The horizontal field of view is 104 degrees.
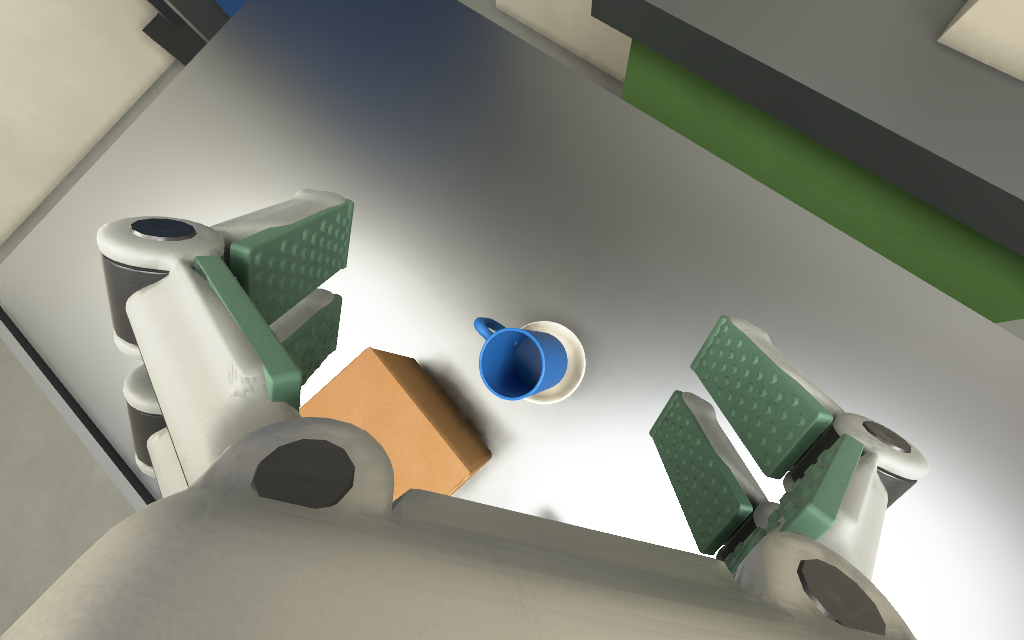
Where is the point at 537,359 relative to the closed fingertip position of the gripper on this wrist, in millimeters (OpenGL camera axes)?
(26, -42, -333)

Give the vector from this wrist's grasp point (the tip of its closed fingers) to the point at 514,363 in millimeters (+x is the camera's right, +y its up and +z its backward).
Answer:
(0, -47, -342)

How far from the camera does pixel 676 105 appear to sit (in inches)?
35.04

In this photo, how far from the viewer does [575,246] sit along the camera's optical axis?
57.6 centimetres

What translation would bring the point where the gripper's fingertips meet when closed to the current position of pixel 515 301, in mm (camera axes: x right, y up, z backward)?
(2, 30, -443)

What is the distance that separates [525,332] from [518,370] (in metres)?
0.10

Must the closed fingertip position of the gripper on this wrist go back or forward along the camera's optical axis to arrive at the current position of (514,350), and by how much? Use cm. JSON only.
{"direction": "forward", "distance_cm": 33.8}

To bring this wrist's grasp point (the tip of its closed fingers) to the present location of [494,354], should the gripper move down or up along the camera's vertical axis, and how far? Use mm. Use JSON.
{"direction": "down", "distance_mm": 33}

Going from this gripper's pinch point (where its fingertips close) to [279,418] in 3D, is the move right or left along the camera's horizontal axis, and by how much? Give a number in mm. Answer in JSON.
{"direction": "left", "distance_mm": 31}

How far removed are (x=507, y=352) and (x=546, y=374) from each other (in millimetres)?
81

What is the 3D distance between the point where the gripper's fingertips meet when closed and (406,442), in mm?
338

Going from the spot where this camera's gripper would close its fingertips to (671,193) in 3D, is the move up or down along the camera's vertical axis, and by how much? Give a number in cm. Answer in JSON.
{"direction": "up", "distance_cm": 18.3}

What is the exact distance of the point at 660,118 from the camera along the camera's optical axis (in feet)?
3.13

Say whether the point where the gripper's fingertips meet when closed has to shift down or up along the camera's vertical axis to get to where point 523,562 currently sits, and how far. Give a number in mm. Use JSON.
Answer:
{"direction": "down", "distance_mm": 17}

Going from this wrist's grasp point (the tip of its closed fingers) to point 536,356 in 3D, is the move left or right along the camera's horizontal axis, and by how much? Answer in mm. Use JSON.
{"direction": "right", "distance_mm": 25}

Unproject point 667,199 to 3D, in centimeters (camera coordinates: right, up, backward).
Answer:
(22.0, 17.0, -57.1)

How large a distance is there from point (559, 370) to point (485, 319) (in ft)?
0.32

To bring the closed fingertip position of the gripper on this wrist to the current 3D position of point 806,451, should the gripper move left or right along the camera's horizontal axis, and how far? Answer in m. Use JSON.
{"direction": "right", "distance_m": 0.065}

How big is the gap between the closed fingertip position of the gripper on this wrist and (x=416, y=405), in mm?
328

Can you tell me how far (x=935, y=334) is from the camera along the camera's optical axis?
1.624 ft
